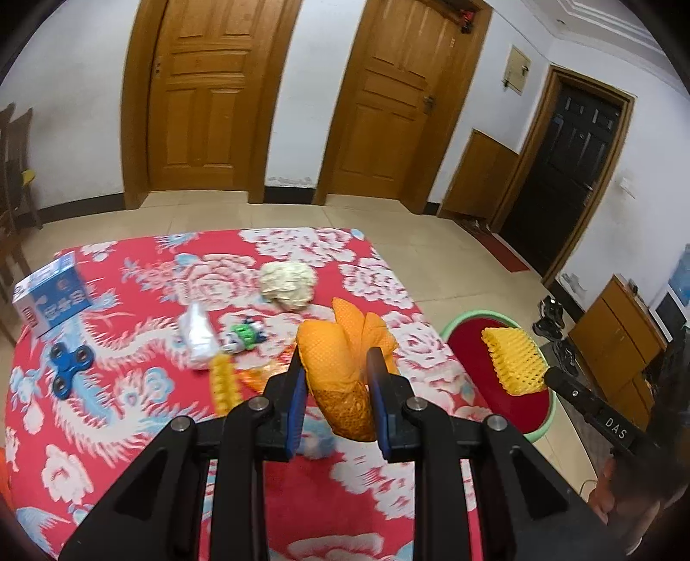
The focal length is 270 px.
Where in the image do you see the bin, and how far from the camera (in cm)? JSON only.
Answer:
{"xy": [466, 337], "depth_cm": 43.9}

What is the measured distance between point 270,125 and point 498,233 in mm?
2432

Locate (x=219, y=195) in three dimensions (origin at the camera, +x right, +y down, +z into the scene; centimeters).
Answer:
(-85.4, -62.6, 163.4)

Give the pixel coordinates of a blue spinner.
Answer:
(69,367)

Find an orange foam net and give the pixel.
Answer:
(345, 367)

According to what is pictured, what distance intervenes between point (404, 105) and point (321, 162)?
33.43 inches

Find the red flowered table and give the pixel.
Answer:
(129,431)

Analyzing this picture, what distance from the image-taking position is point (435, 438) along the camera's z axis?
0.06 meters

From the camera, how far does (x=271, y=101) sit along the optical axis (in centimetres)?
122.1

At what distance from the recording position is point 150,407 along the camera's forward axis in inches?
6.77

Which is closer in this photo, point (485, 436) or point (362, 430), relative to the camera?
point (485, 436)

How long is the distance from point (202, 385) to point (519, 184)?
9.532ft

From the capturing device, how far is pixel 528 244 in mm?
2150

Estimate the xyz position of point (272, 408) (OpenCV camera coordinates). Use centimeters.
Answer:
(-2.2, 3.9, 7.6)

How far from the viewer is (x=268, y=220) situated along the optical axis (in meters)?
1.52

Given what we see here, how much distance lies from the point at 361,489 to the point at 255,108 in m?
1.85

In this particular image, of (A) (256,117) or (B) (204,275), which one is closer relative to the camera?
(B) (204,275)

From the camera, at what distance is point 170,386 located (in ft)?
0.64

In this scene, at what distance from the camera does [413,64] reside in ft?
4.67

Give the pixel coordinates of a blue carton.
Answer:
(51, 299)

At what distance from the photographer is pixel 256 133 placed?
133.2cm

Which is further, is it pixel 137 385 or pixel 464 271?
pixel 464 271

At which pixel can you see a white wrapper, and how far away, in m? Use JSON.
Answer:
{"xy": [196, 334], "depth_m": 0.216}
